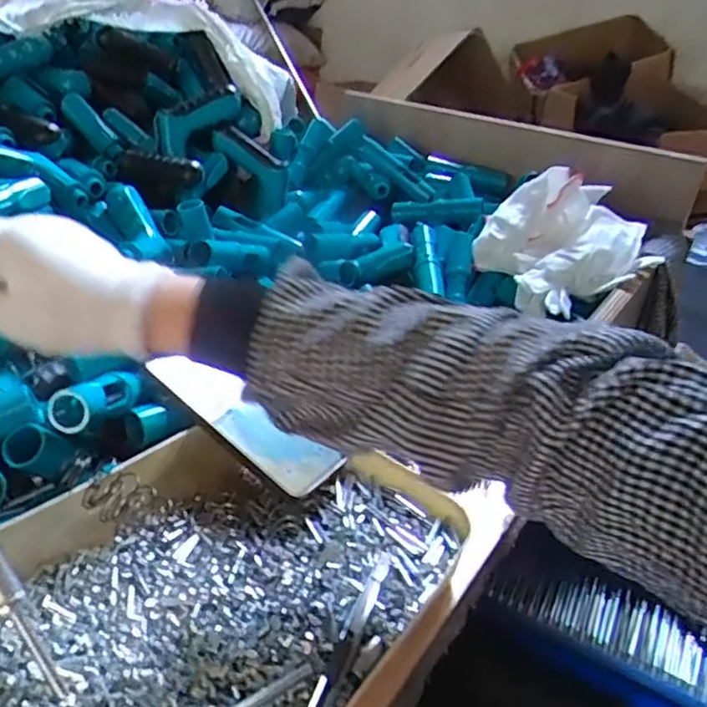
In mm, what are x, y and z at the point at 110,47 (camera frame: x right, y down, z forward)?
(-310, -391, 826)

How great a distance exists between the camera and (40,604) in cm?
38.8

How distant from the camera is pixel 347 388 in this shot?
35.9 cm

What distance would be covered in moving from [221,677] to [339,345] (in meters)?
0.191

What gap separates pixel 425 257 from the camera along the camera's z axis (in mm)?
752

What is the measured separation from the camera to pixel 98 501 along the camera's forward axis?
42.6 cm

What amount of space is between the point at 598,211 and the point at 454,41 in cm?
211.0

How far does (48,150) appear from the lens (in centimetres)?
73.7

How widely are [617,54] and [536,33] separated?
0.446m

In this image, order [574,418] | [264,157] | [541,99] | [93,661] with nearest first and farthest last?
[574,418]
[93,661]
[264,157]
[541,99]

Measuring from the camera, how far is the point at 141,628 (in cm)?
38.1

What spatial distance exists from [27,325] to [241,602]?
206 millimetres

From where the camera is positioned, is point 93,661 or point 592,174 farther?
point 592,174

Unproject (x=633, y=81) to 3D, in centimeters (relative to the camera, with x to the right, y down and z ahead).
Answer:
(99.5, -96.8, 230.1)

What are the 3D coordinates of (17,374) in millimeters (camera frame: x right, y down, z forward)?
(-236, 15, 454)

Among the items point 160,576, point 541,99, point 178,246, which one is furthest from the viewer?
point 541,99

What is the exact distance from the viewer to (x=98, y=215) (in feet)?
2.343

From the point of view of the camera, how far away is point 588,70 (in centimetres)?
227.4

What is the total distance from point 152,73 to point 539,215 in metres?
0.539

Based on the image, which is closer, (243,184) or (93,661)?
(93,661)

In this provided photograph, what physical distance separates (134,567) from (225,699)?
0.402 ft

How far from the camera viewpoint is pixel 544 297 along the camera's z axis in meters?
0.693

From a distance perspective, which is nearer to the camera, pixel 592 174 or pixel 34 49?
pixel 34 49
